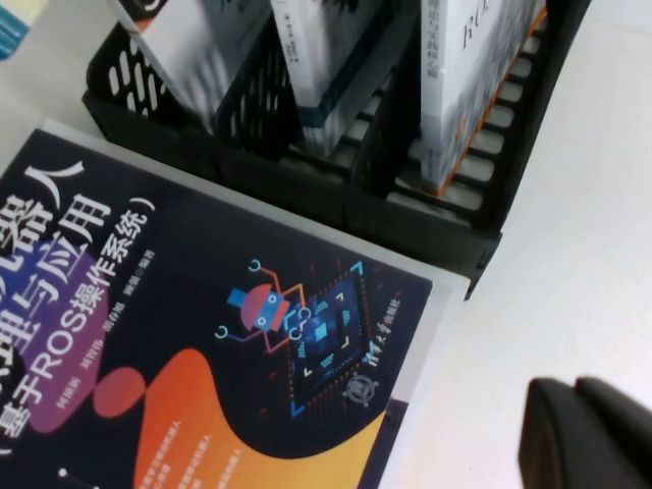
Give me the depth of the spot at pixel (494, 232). 32.0 centimetres
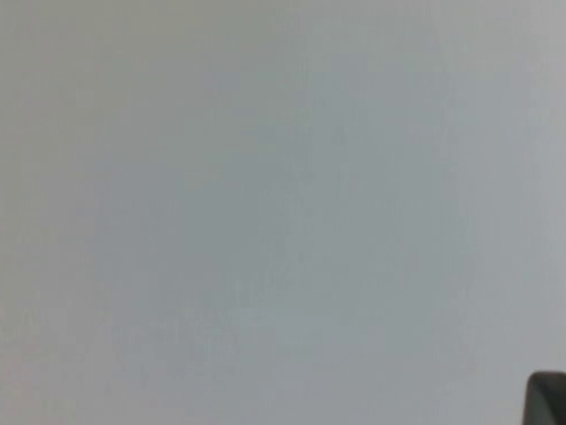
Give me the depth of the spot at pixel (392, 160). 57.0 centimetres
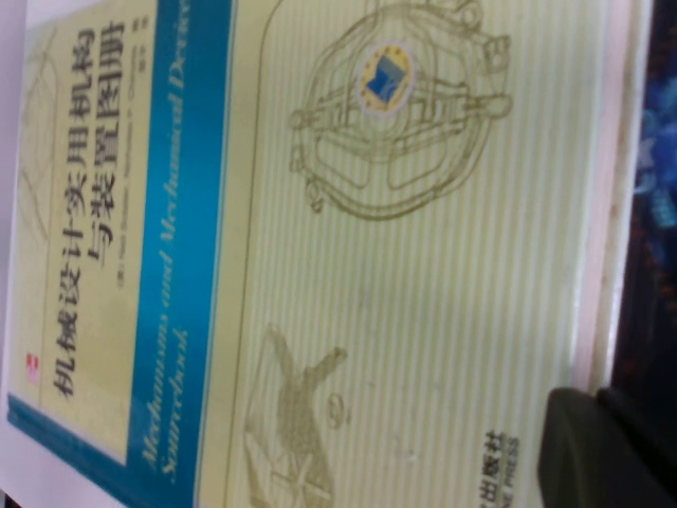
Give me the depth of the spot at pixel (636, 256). 11.8 centimetres
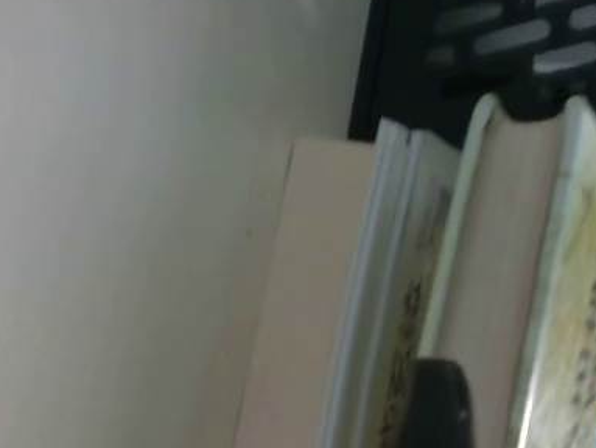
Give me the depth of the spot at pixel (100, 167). 22.5 centimetres
